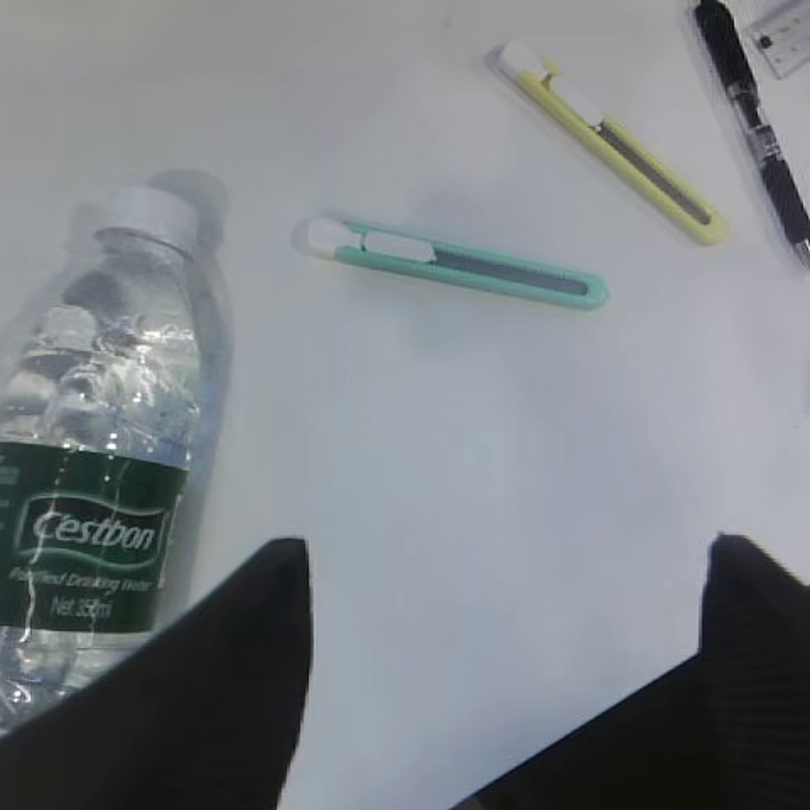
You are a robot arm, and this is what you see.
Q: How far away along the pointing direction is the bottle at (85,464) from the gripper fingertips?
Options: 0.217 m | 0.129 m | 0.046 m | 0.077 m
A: 0.129 m
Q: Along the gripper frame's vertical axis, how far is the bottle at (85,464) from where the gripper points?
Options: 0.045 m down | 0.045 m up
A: 0.045 m down
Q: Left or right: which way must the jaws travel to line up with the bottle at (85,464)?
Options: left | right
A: left
